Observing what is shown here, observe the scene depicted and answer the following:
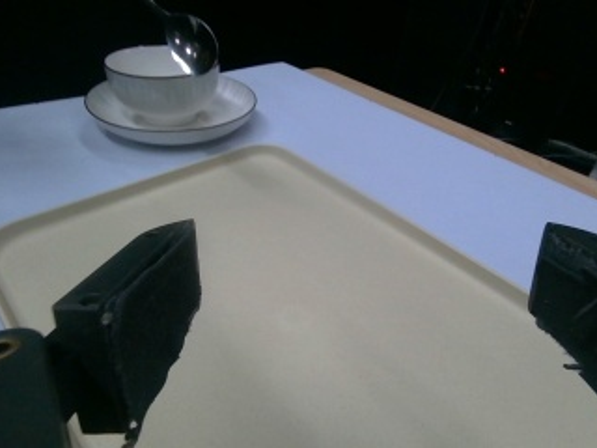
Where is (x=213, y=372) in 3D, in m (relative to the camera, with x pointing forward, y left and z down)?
(0.229, 0.047, 0.083)

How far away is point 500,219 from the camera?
0.37 m

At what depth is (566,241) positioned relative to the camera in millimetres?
75

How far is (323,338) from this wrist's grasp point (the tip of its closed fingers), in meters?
0.15

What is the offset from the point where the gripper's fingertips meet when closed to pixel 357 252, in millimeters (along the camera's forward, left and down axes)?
(204, -30, 16)

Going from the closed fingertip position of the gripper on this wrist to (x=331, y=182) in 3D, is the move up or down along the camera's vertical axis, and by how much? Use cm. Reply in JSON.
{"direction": "up", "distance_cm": 4.6}

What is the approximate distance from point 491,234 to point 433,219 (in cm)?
5.2

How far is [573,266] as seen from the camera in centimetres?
7.2

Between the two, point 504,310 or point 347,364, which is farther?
point 504,310

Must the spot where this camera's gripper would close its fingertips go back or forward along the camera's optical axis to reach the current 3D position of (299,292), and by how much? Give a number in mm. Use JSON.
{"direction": "forward", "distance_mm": 168}

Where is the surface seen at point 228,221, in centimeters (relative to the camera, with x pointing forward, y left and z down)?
(33.6, 5.6, -0.2)

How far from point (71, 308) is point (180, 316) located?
0.03 meters

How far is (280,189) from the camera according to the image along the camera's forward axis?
14.85 inches

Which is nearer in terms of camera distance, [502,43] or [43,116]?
[43,116]

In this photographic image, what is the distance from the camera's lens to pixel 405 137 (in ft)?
1.62

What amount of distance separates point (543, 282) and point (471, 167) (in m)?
0.40

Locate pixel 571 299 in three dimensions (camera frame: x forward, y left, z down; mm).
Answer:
(73, -52, 14)

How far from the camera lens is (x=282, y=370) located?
0.760ft

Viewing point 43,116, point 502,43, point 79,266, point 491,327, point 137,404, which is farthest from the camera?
point 502,43

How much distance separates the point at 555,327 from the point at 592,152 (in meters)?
2.01

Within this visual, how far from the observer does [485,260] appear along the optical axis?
0.32 metres

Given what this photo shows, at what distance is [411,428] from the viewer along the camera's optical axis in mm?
208

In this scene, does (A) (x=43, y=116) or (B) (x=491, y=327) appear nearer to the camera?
(B) (x=491, y=327)

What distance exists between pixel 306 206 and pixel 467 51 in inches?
61.65

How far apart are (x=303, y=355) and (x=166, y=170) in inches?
9.41

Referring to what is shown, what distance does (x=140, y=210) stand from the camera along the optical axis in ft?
1.11

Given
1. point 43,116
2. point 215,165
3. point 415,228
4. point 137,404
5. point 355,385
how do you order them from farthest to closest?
point 43,116
point 215,165
point 415,228
point 355,385
point 137,404
